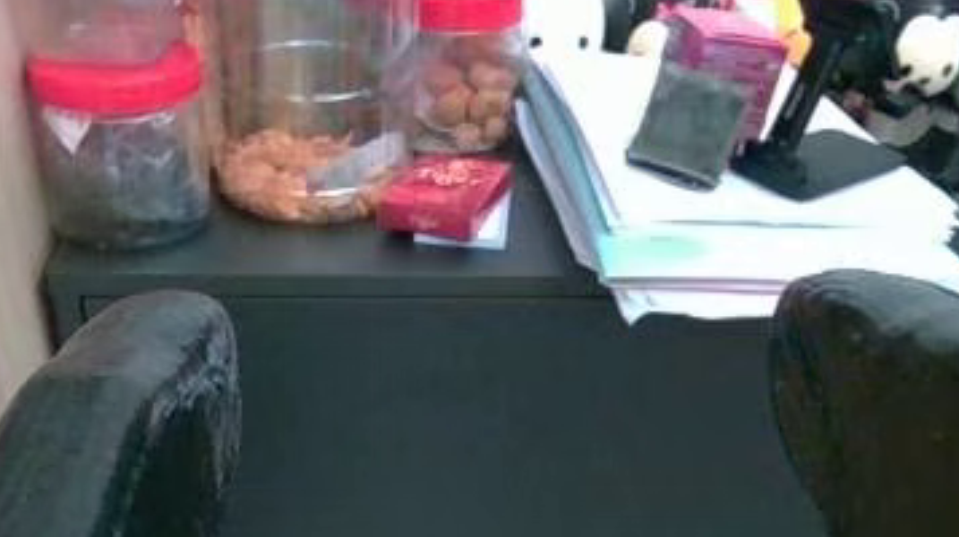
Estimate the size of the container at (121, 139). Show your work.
Physical size ≈ 10.7 cm
Edge pixels: (113, 64), (133, 249)
Size in pixels = √((133 - 113)² + (249 - 64)²) = 186 px
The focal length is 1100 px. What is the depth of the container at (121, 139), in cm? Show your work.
Depth = focal length × physical size / size in pixels = 1100 × 10.7 / 186 = 63.3 cm
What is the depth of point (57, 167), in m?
0.63
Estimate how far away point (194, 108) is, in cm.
65.0
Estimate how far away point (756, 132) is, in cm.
68.8
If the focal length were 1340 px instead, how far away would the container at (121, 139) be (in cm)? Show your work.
Depth = focal length × physical size / size in pixels = 1340 × 10.7 / 186 = 77.1 cm
